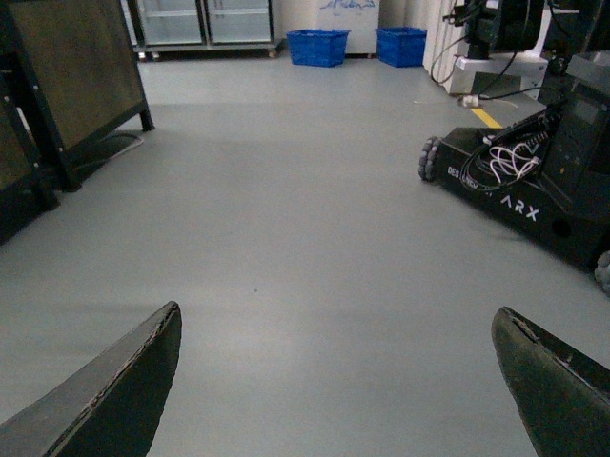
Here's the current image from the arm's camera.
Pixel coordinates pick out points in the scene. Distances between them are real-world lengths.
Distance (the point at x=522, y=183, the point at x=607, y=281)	29 centimetres
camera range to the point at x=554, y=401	8 centimetres
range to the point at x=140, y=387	8 centimetres
